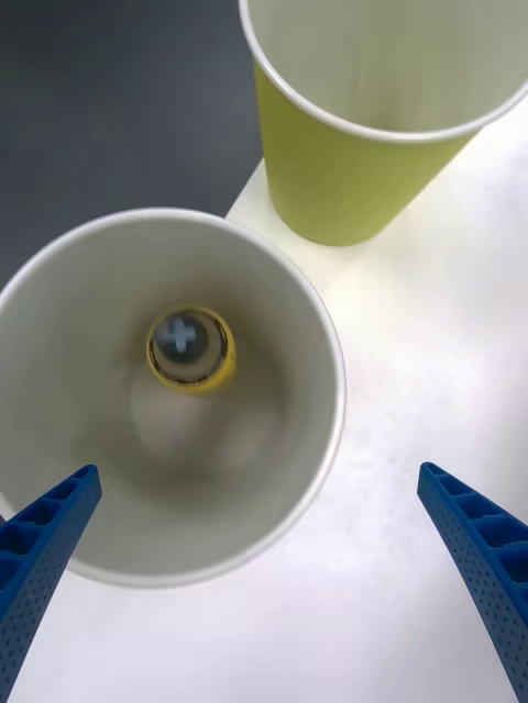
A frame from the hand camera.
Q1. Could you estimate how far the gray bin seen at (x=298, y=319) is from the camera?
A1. about 10.9 inches

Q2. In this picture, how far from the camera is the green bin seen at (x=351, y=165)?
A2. about 11.9 inches

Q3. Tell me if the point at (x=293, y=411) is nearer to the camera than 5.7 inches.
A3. no

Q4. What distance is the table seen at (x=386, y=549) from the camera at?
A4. about 17.4 inches

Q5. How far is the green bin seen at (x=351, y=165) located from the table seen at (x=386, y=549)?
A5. about 14.5 inches

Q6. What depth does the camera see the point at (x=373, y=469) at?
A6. about 17.9 inches

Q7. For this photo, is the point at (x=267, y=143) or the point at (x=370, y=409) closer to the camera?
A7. the point at (x=267, y=143)

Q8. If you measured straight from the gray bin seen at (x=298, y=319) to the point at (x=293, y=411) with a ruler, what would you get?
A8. about 4.4 inches

